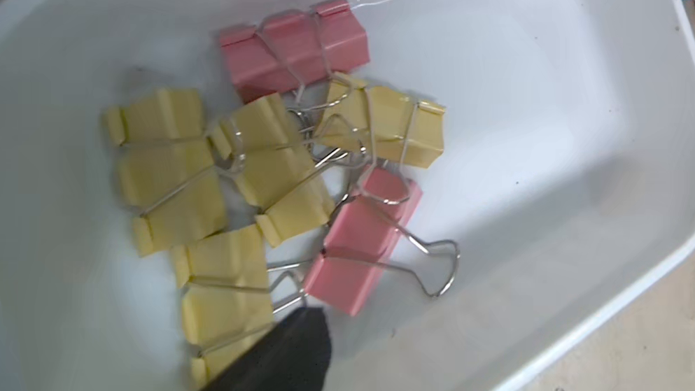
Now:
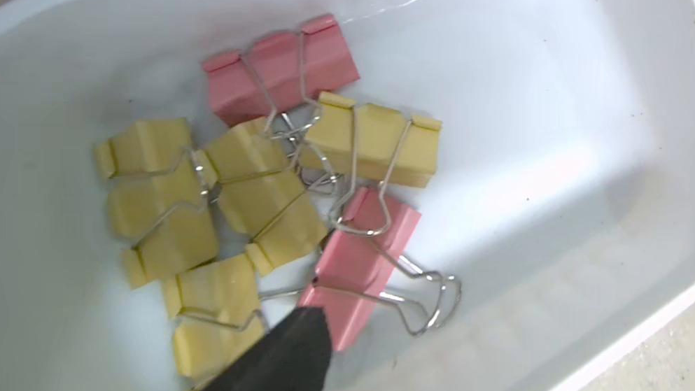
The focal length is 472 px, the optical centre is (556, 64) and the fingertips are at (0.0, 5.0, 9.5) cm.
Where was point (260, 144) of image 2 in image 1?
[282, 118]
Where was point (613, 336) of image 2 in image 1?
[591, 308]
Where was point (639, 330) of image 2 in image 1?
[613, 303]
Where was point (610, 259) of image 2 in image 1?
[591, 238]
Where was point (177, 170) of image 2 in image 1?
[200, 137]
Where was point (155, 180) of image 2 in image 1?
[175, 147]
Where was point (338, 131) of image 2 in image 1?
[353, 110]
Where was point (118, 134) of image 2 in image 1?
[132, 102]
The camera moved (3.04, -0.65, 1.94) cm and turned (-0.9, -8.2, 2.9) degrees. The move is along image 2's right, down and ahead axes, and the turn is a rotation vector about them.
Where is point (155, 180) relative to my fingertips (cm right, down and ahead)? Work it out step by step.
In image 1: (175, 147)
Lens distortion: small
Corrected for the turn = (175, 147) rotated by (0.9, 8.2, -2.9) degrees = (280, 148)
Shift in x = 280 − 155 = 125 px
Pixels from centre = 280 − 556 = -276 px
Depth = (focal length × move right − pixels from centre × move ahead) / shift = (472 × 3.04 − (-276) × 1.94) / 125 = (1434.88 − (-535.44)) / 125 = 1970.32 / 125 = 15.8 cm
Right of the camera ≈ -13.5 cm
Down from the camera ≈ 3.6 cm
Offset = (right, down, depth) − fingertips = (-13.5, 3.6, 15.8) − (0.0, 5.0, 9.5) = (-13.5, -1.4, 6.3) cm
If I closed now, would that point be between the fingertips? no
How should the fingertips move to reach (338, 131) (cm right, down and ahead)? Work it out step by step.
In image 1: (353, 110)
Lens distortion: small
Corrected for the turn = (353, 110) rotated by (0.9, 8.2, -2.9) degrees = (431, 109)
Shift in x = 431 − 338 = 93 px
Pixels from centre = 431 − 556 = -125 px
Depth = (focal length × move right − pixels from centre × move ahead) / shift = (472 × 3.04 − (-125) × 1.94) / 93 = (1434.88 − (-242.5)) / 93 = 1677.38 / 93 = 18.0 cm
Right of the camera ≈ -8.3 cm
Down from the camera ≈ 2.4 cm
Offset = (right, down, depth) − fingertips = (-8.3, 2.4, 18.0) − (0.0, 5.0, 9.5) = (-8.3, -2.6, 8.5) cm
If I closed now, would that point be between the fingertips? no
